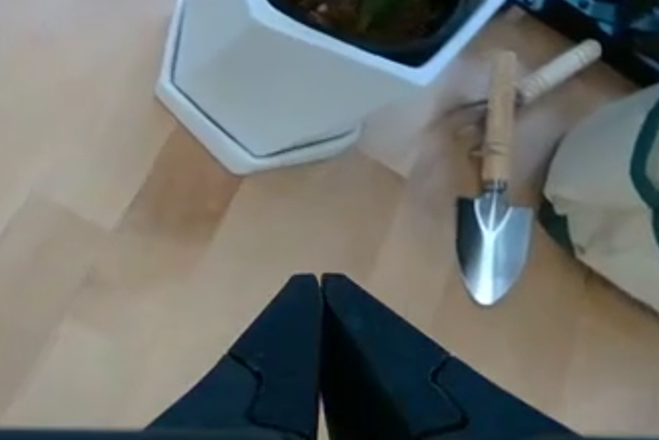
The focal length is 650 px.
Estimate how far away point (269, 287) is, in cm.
35.5
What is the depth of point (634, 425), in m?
0.40
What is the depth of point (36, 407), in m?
0.30
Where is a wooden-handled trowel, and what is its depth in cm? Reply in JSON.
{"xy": [494, 223], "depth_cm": 40.7}
